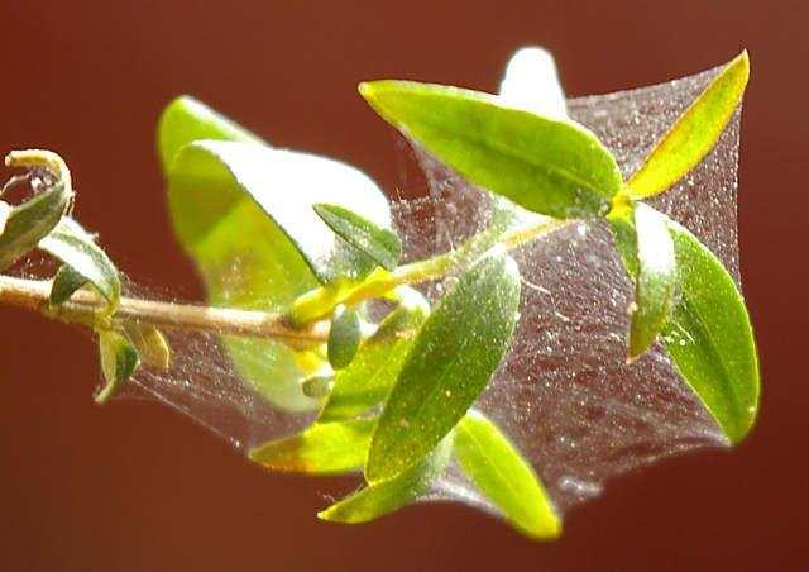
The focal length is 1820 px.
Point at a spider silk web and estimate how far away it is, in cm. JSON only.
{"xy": [555, 322], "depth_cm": 9.2}
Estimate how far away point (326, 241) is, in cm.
8.3
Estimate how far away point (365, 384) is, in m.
0.087
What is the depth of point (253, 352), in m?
0.100
